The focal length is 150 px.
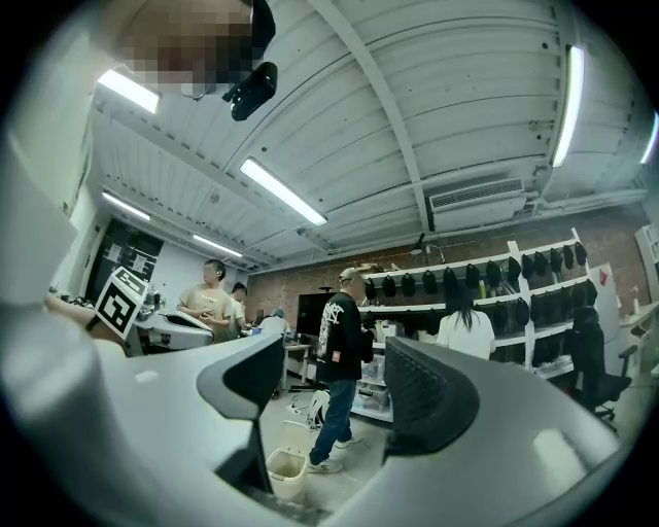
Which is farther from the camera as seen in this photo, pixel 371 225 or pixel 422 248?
pixel 371 225

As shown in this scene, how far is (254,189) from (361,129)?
5.429 ft

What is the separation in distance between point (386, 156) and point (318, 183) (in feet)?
2.942

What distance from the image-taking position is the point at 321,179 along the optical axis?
1829 mm

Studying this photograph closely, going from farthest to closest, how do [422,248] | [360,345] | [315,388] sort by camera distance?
1. [315,388]
2. [422,248]
3. [360,345]

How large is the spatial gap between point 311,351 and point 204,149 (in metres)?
3.644

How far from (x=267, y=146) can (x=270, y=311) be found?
152.54 inches

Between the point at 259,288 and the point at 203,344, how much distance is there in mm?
5113

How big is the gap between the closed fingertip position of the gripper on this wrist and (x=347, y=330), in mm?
999

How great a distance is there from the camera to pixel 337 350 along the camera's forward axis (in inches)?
38.74

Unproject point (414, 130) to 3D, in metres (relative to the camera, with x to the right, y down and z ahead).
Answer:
(0.800, -1.266, 1.110)

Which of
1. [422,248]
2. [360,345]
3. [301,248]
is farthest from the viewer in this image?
[301,248]

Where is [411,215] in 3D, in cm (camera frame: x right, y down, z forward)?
(131.0, -76.4, 230.7)

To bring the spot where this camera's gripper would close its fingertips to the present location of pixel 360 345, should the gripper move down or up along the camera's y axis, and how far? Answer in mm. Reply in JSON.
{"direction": "down", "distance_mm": 527}

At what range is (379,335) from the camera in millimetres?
1764

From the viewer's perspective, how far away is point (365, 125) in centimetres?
115.2

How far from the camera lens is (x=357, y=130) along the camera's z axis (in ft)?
3.971

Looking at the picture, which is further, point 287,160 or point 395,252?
point 395,252

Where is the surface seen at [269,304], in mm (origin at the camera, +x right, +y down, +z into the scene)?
(-1760, 1195, 4204)

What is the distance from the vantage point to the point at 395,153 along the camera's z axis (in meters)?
1.386

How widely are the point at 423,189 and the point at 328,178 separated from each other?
1261 millimetres

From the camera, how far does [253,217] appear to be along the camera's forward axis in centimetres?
273.1

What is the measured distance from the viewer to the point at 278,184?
1.450m

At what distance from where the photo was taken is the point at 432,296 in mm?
1926

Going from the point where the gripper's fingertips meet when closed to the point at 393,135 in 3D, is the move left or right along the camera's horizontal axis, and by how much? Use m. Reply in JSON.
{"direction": "right", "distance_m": 0.621}

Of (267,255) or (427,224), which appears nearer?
(427,224)

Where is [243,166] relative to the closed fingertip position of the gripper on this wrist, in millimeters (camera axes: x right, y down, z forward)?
(-819, -967, 1116)
